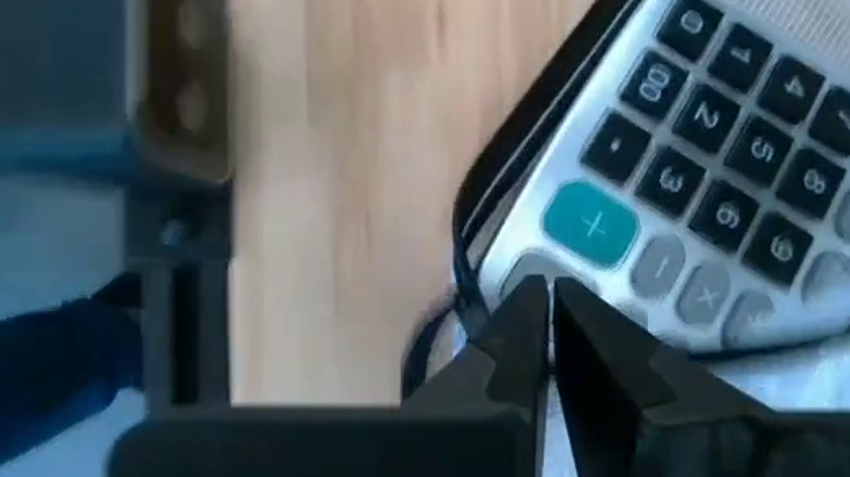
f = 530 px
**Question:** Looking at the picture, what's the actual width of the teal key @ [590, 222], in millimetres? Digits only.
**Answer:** 23

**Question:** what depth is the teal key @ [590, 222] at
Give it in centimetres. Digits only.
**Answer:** 13.3

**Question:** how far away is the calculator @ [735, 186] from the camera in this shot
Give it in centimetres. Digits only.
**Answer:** 13.7

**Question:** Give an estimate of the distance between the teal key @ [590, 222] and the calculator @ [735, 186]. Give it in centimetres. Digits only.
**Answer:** 4.0

